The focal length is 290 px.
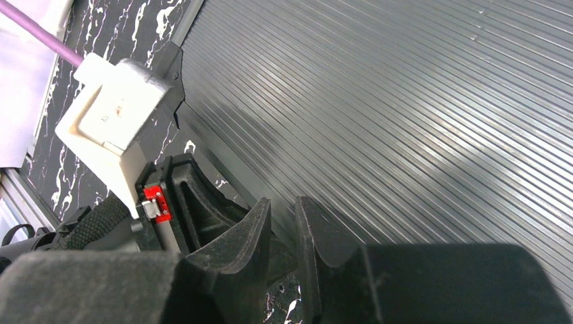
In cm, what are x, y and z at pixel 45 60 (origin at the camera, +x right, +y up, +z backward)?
(-46.0, 19.9, -55.1)

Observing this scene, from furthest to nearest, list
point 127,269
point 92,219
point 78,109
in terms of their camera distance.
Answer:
point 92,219
point 78,109
point 127,269

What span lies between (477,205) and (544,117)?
0.04 m

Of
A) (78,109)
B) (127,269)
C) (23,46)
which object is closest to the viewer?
(127,269)

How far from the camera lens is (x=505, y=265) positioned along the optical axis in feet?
0.11

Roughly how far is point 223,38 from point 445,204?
15.9 centimetres

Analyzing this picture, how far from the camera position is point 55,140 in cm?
50.7

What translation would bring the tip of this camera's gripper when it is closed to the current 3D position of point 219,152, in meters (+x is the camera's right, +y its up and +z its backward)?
(-0.040, 0.027, -0.035)

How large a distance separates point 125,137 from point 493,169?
6.25 inches

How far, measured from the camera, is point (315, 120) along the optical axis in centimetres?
15.3

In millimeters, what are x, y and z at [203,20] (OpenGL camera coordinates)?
(-57, 98, -197)

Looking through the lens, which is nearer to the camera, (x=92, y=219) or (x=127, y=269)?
(x=127, y=269)

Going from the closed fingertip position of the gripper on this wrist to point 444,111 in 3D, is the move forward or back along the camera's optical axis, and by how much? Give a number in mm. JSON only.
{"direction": "back", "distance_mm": 26}

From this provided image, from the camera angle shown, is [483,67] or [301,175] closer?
[483,67]

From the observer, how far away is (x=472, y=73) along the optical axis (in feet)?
0.39

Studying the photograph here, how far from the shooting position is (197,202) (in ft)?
0.53

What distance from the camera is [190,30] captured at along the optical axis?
20.3cm

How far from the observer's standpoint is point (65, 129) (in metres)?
0.13

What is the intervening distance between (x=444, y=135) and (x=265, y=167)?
0.09 m

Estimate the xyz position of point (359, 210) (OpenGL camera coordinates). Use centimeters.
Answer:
(3.5, -2.2, -13.9)

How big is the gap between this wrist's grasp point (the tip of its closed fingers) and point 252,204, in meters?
0.03

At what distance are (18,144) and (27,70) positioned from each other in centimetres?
15.5

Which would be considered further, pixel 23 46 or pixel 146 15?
pixel 23 46

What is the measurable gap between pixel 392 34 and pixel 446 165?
2.57 inches

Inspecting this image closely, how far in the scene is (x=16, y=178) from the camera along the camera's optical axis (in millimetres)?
586

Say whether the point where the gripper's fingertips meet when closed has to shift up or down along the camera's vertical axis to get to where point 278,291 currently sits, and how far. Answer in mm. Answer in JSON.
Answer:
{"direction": "down", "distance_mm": 99}

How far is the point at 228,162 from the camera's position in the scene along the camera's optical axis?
0.594 ft
